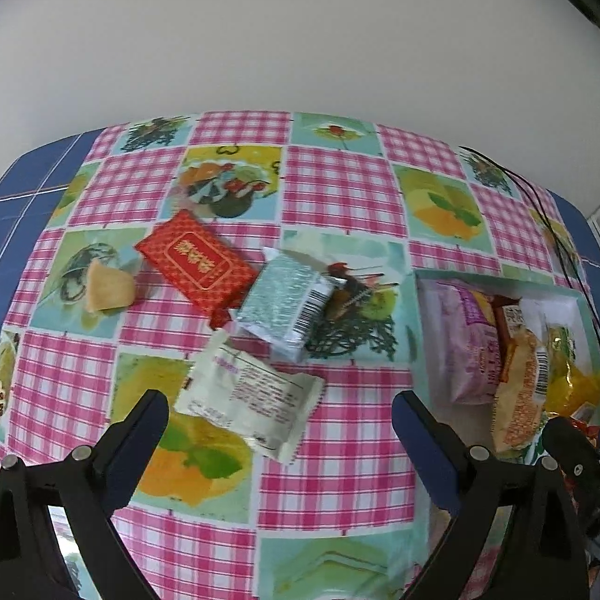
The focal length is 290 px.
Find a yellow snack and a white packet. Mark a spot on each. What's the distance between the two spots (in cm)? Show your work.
Yellow snack: at (109, 286), depth ~ 19.7 cm
White packet: at (233, 389), depth ~ 17.9 cm
Gap in the image plane ~ 12.5 cm
Depth gap = 19.7 - 17.9 = 1.8 cm
Straight-line distance = sqrt(gap in the image plane**2 + depth gap**2) = sqrt(12.5**2 + 1.8**2) = 12.6 cm
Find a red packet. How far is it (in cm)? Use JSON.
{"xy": [192, 259], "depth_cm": 22.7}
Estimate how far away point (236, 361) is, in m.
0.187
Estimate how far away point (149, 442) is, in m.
0.089
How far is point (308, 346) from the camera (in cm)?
21.2
